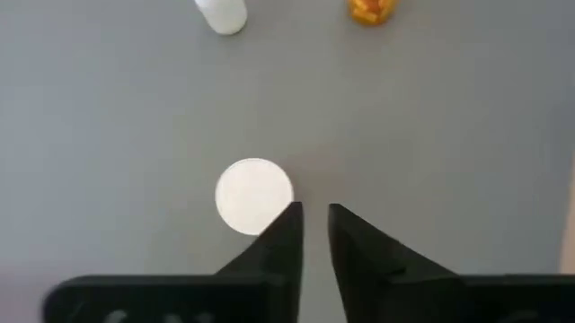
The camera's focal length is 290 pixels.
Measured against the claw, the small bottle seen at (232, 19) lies left.
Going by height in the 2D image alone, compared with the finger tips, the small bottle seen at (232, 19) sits higher.
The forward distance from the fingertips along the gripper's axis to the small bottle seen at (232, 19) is 148 millimeters.
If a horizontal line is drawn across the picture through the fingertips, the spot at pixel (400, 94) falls above it.
